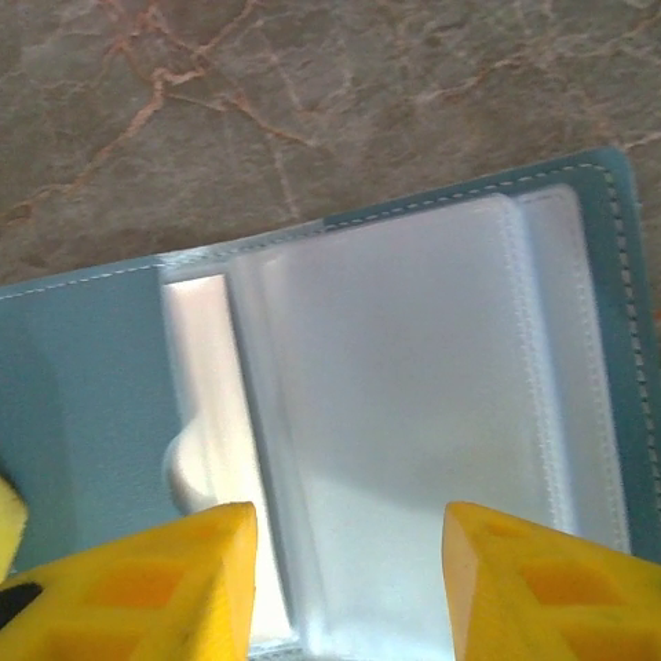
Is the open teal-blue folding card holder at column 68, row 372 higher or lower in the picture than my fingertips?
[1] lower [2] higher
[2] higher
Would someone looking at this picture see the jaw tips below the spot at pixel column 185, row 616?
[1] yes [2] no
[2] no
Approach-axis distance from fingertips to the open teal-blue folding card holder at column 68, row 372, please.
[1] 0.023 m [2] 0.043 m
[2] 0.043 m
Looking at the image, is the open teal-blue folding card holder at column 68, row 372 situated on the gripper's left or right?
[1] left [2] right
[1] left
